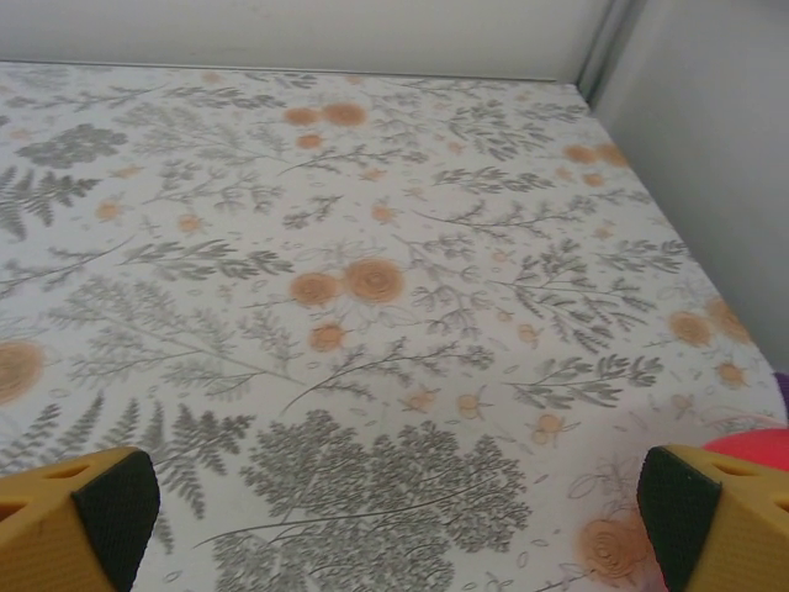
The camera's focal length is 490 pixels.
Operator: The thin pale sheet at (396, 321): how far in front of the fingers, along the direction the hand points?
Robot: Approximately 203 mm.
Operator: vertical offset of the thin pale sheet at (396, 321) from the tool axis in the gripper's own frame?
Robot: Down: 81 mm.
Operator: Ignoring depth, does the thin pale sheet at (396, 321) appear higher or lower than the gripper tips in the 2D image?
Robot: Higher.
